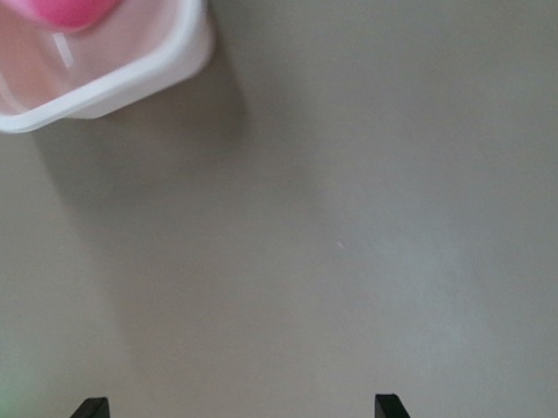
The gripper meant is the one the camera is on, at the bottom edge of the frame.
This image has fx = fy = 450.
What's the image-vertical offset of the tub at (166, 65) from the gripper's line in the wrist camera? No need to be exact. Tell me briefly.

18 cm up in the wrist view.

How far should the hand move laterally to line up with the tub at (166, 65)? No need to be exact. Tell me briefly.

7 cm to the left.

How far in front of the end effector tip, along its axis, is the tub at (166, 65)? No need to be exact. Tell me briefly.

Around 23 cm forward.

